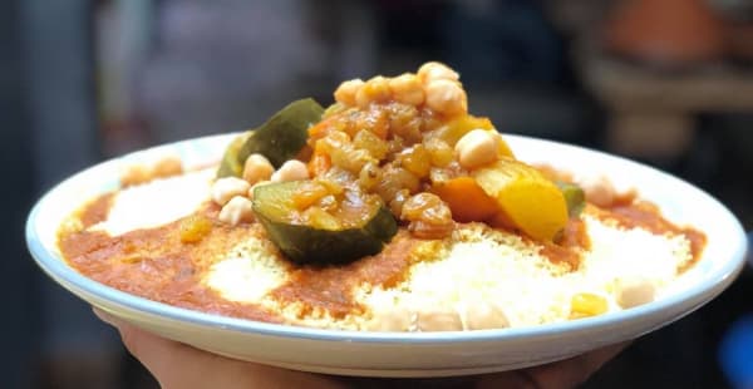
width of the yellow squash piece at [525, 197], in m?
Answer: approximately 0.024 metres
How wide must the gripper open to fit around the chickpea at [477, 148], in m?
Answer: approximately 0.014 metres
How much does the white ceramic plate at [408, 345] measure along its longest side, in m?
Answer: approximately 0.236 metres
depth from camera for the white ceramic plate at [408, 345]
Use m.
Answer: approximately 0.523 metres
